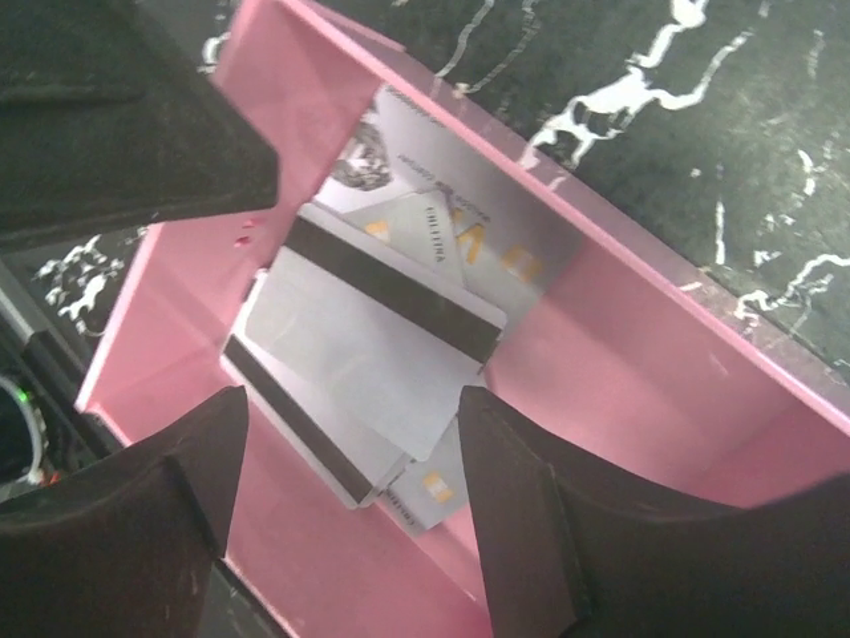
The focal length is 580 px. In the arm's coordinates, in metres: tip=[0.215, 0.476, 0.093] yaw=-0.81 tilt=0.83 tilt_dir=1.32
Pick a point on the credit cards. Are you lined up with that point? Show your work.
Credit cards: at (381, 334)
Where the gripper would land if it went straight down: (414, 349)
Gap right in the picture ~ -0.013 m
Gap up in the picture ~ 0.004 m
Picture right, in the arm's axes = (cos(yaw), sin(yaw)) = (cos(-0.81), sin(-0.81)) = (0.689, -0.724)
Picture up, in the arm's axes = (-sin(yaw), cos(yaw)) = (0.724, 0.689)
Move = gap right * picture right + gap up * picture up = -0.013 * (0.689, -0.724) + 0.004 * (0.724, 0.689) = (-0.006, 0.012) m
New position = tip + move = (0.215, 0.476) + (-0.006, 0.012) = (0.209, 0.488) m
Length of the move = sqrt((-0.006)**2 + 0.012**2) = 0.013 m
Lined up (within 0.02 m)? 0.013 < 0.02, so yes
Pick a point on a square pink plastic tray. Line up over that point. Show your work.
Square pink plastic tray: at (646, 360)
Where the gripper would land if it went straight down: (414, 349)
Gap right in the picture ~ 0.071 m
Gap up in the picture ~ 0.002 m
Picture right, in the arm's axes = (cos(yaw), sin(yaw)) = (cos(-0.81), sin(-0.81)) = (0.689, -0.724)
Picture up, in the arm's axes = (-sin(yaw), cos(yaw)) = (0.724, 0.689)
Move = gap right * picture right + gap up * picture up = 0.071 * (0.689, -0.724) + 0.002 * (0.724, 0.689) = (0.050, -0.050) m
New position = tip + move = (0.215, 0.476) + (0.050, -0.050) = (0.265, 0.426) m
Length of the move = sqrt(0.050**2 + (-0.050)**2) = 0.071 m
Lined up before moving (within 0.02 m)? 0.071 >= 0.02, so no
